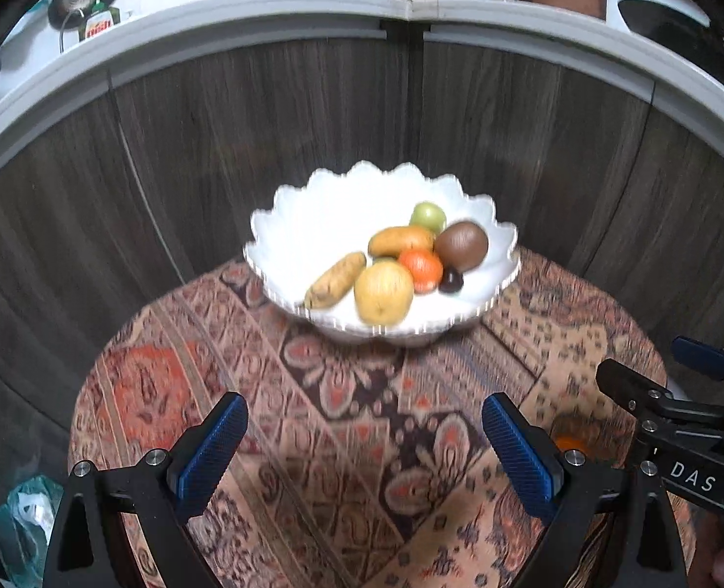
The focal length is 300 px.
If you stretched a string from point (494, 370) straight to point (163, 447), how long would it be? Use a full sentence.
The segment joining point (494, 370) and point (163, 447) has a length of 30.8 centimeters.
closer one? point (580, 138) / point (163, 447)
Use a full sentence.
Of point (580, 138) and point (163, 447), nearest the camera position is point (163, 447).
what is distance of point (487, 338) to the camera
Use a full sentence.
The photo places point (487, 338) at a depth of 27.9 centimeters.
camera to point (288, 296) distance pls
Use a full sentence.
The camera sees point (288, 296) at a depth of 26.7 centimeters.
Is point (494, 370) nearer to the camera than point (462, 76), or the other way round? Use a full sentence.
Of point (462, 76) and point (494, 370), the shallower in depth is point (494, 370).
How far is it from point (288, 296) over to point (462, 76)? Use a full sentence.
The estimated distance from point (462, 76) to point (288, 296) is 39.7 centimeters.
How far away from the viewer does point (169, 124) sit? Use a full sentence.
From the viewpoint of this photo, point (169, 124) is 26.2 centimeters away.
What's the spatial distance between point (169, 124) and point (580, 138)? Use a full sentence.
The vector from point (169, 124) to point (580, 138) has a length of 49.3 centimeters.
